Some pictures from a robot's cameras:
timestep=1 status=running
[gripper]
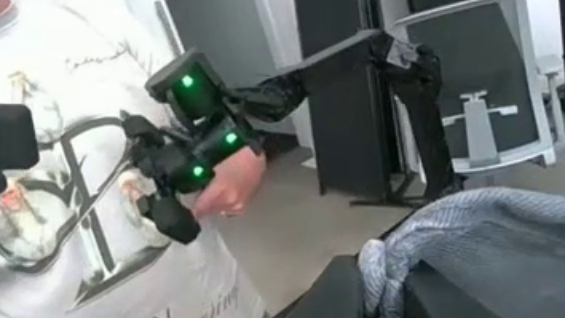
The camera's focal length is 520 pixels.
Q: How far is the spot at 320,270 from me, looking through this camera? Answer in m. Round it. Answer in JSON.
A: {"value_m": 2.8}
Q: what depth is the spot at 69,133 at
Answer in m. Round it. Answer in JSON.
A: {"value_m": 0.6}
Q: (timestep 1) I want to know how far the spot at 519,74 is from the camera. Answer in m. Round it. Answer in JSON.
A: {"value_m": 2.0}
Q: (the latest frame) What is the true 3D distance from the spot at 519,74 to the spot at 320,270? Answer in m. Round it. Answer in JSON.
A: {"value_m": 1.4}
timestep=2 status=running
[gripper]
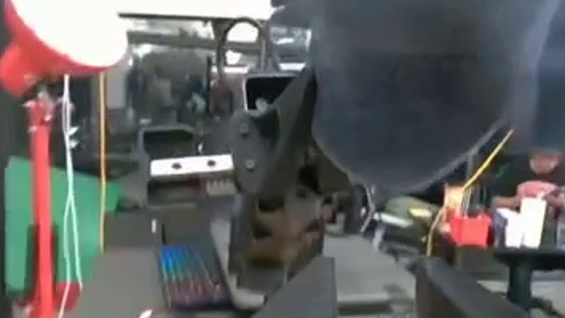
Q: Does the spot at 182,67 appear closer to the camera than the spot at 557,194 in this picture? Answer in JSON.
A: {"value": false}
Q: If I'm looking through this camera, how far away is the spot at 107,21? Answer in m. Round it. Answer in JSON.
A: {"value_m": 0.6}
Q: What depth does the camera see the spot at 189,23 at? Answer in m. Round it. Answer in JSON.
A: {"value_m": 4.3}
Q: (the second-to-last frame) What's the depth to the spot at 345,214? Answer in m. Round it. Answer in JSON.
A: {"value_m": 3.3}
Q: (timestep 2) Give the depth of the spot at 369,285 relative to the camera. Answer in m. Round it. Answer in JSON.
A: {"value_m": 1.2}
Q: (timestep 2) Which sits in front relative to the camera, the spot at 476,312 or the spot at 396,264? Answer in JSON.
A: {"value": "spot at 476,312"}
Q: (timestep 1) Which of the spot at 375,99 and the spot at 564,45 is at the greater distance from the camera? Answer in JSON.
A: {"value": "spot at 375,99"}
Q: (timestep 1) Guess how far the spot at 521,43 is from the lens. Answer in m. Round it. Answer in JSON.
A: {"value_m": 1.9}
